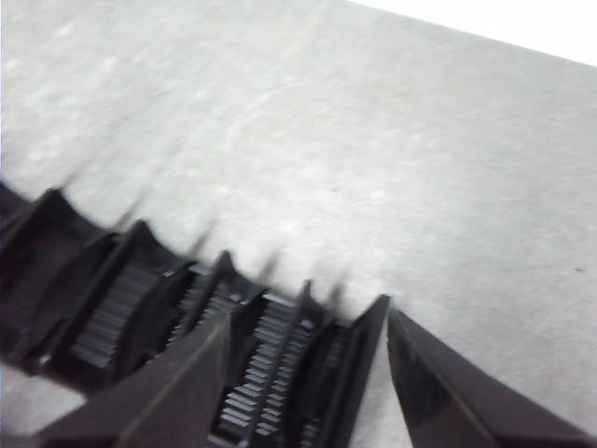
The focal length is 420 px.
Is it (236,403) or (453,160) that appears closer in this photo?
(236,403)

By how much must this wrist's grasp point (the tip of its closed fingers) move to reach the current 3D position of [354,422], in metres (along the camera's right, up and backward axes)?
(0.025, -0.077, -0.102)

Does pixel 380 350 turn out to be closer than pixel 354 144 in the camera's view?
Yes

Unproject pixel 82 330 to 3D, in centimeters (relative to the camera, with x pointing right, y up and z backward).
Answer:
(-13.8, -6.7, -26.1)

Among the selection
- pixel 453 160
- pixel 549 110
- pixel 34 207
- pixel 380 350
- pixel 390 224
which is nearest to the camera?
pixel 34 207

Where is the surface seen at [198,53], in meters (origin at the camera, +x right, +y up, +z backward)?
(-0.124, 0.194, -0.485)

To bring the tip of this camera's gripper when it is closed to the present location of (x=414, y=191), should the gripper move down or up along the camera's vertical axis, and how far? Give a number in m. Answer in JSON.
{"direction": "up", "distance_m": 0.059}

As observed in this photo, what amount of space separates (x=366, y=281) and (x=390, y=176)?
0.115m

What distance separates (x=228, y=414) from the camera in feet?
0.940

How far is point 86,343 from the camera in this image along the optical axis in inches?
10.88

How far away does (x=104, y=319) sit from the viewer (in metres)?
0.293

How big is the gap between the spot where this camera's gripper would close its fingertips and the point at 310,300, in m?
0.171

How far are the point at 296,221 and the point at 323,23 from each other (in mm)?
288

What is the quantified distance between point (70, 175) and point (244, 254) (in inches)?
7.23

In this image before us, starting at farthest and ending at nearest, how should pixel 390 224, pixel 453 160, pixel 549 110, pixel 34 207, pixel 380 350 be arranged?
pixel 549 110 → pixel 453 160 → pixel 390 224 → pixel 380 350 → pixel 34 207

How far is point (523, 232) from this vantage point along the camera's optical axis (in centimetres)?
38.4

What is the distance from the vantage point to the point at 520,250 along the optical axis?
37.4 cm

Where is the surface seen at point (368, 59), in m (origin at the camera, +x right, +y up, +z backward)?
(0.074, 0.192, -0.495)

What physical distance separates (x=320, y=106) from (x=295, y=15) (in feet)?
0.521

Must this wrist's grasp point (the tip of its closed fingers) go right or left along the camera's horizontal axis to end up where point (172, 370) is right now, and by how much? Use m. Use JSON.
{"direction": "left", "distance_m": 0.029}

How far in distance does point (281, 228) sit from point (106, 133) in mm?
204

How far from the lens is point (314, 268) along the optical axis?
35.6 centimetres

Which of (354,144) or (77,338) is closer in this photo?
(77,338)

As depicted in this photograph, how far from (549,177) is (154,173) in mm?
385

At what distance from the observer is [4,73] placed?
17.85 inches

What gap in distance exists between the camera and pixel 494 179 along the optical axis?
0.413 metres

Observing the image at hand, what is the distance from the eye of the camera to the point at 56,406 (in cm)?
29.4
